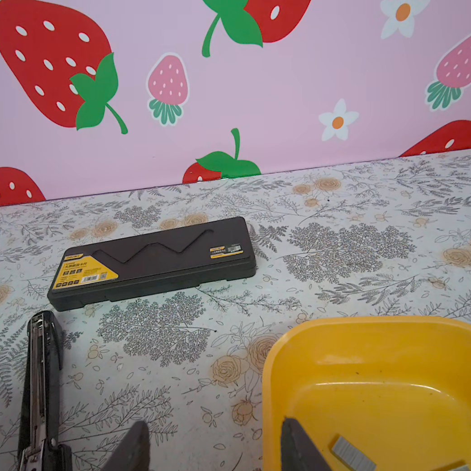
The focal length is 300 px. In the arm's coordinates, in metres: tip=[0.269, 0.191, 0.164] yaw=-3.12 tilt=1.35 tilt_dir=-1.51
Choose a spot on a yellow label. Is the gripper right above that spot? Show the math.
Yellow label: at (83, 270)
Going straight down, the gripper lands: below the picture
Gap right in the picture ≈ -0.184 m
Gap up in the picture ≈ 0.245 m
Picture right, in the arm's axes = (cos(yaw), sin(yaw)) = (cos(-3.12), sin(-3.12)) = (-1.000, -0.022)
Picture up, in the arm's axes = (-sin(yaw), cos(yaw)) = (0.022, -1.000)
Move = gap right · picture right + gap up · picture up = -0.184 · (-1.000, -0.022) + 0.245 · (0.022, -1.000) = (0.189, -0.241) m
Goal = tip + move = (0.269, 0.191) + (0.189, -0.241) = (0.458, -0.050) m
Length of the move = √(0.189² + (-0.241)²) = 0.306 m
Lined up (within 0.02 m)? 0.306 ≥ 0.02, so no
